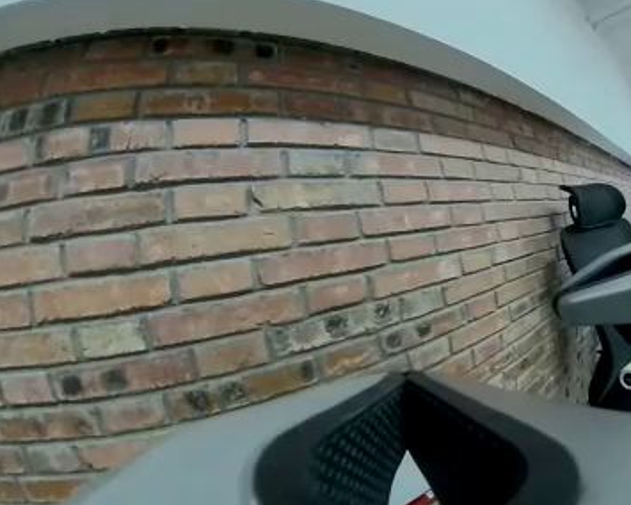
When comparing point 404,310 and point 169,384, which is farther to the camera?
point 404,310

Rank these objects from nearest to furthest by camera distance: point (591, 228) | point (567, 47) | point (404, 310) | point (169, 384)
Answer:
1. point (169, 384)
2. point (404, 310)
3. point (591, 228)
4. point (567, 47)

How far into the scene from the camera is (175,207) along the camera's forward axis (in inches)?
16.25

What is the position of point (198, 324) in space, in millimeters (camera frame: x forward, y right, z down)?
(410, -181, 107)

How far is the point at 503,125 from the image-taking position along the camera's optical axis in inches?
25.89

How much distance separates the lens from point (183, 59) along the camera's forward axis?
1.378 ft

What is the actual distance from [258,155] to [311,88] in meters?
0.179

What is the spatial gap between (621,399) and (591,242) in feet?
1.813

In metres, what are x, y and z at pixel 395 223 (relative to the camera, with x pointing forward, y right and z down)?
(0.518, 0.158, -0.060)

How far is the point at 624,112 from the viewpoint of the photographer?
1.020 metres

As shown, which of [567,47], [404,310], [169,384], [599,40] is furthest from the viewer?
[599,40]

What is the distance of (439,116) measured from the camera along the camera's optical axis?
575 mm

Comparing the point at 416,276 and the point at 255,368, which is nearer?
the point at 255,368

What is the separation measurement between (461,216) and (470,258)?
10.9 cm

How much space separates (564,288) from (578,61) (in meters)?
1.532

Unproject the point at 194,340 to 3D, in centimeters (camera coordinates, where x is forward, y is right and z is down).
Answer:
(40.6, -18.7, 13.1)

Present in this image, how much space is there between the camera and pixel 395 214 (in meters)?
0.519

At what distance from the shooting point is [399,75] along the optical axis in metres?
0.547

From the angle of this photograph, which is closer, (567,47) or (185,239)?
(185,239)

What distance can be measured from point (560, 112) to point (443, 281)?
0.806m

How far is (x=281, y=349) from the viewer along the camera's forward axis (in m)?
0.442

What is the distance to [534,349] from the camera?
63.1cm

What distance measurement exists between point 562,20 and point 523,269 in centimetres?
145.1
